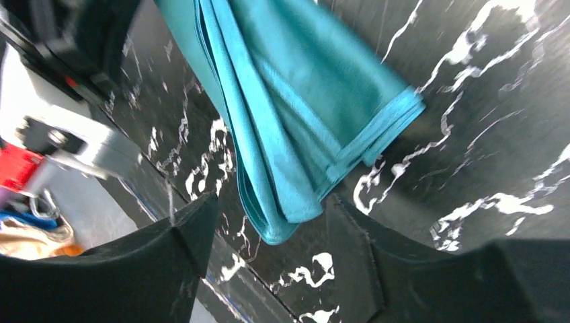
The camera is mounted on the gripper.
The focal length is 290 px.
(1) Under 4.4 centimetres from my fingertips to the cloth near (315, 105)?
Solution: no
